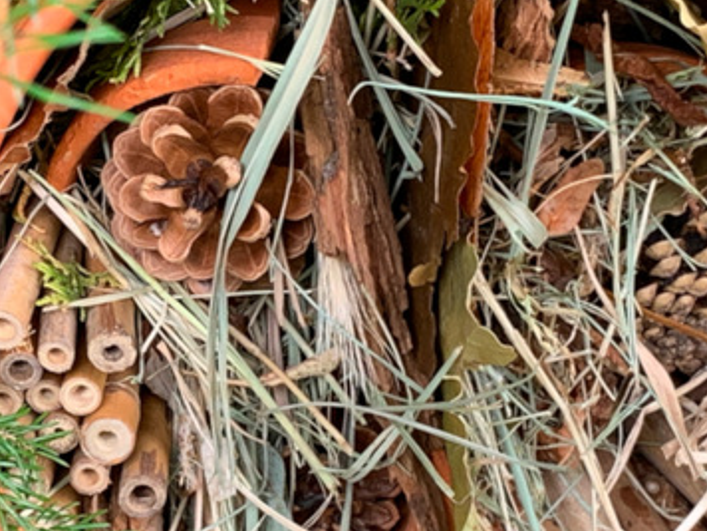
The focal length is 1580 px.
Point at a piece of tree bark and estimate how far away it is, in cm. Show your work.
Pixel: (352, 185)
Edges: (340, 10), (388, 384)
Size in pixels = sqrt((388 - 340)^2 + (384 - 10)^2) = 377 px
Actual size ≈ 10.7 cm
Distance from the camera = focal length * actual size / size in pixels = 1580 * 10.7 / 377 = 44.8 cm
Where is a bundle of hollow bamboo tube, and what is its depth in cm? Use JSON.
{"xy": [84, 398], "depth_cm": 45.6}
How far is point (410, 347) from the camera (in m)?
0.466
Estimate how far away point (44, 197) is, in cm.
45.2
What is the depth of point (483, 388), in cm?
46.4
